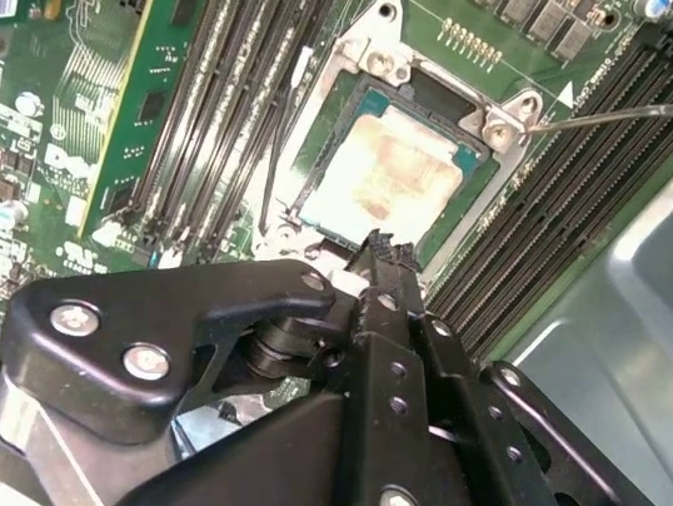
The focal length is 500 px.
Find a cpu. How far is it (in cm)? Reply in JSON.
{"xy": [388, 170], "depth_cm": 17.2}
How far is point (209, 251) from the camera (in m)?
0.196
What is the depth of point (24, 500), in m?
0.232
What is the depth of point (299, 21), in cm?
15.3
